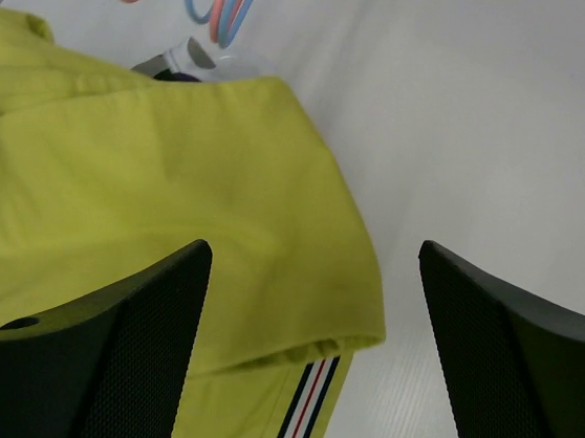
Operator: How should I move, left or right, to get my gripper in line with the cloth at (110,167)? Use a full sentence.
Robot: To line up with the cloth at (110,167), the gripper must shift left.
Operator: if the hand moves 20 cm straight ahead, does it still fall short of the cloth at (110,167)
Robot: no
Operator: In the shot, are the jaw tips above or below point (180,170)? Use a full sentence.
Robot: The jaw tips appear below point (180,170) in the shot.
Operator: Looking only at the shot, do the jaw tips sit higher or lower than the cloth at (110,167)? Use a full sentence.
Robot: In the shot, the jaw tips appear lower than the cloth at (110,167).
